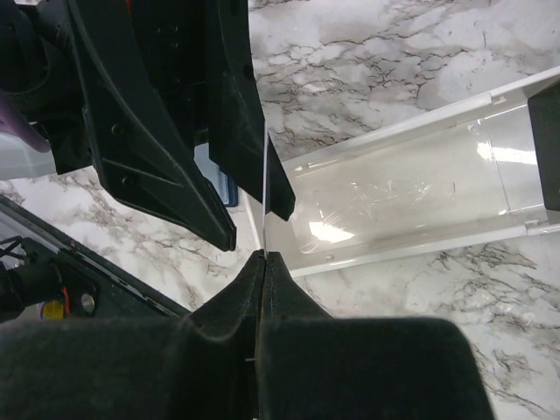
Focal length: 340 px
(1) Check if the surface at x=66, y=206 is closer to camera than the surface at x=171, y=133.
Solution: Nope.
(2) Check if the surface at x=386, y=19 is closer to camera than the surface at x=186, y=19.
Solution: Nope.
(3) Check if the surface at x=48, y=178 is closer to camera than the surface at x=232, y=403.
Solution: Nope.
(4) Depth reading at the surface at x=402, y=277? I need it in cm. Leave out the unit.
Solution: 31.9
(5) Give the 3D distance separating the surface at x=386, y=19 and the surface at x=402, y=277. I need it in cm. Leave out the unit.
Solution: 23.2
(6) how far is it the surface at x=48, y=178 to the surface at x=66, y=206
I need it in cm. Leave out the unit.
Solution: 5.9
